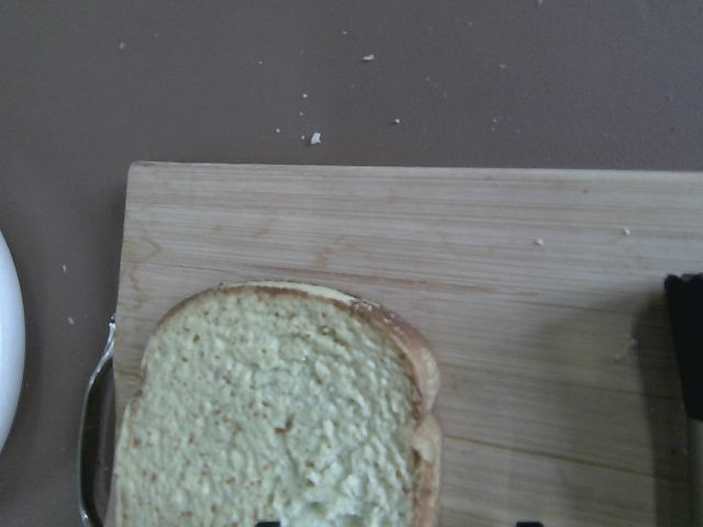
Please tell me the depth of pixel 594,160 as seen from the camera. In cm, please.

16.9

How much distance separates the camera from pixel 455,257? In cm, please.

16.5

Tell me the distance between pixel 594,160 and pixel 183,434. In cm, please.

16.6

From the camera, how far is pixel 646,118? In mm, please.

165

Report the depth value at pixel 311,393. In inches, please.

6.2

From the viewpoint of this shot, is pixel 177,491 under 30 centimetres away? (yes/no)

yes

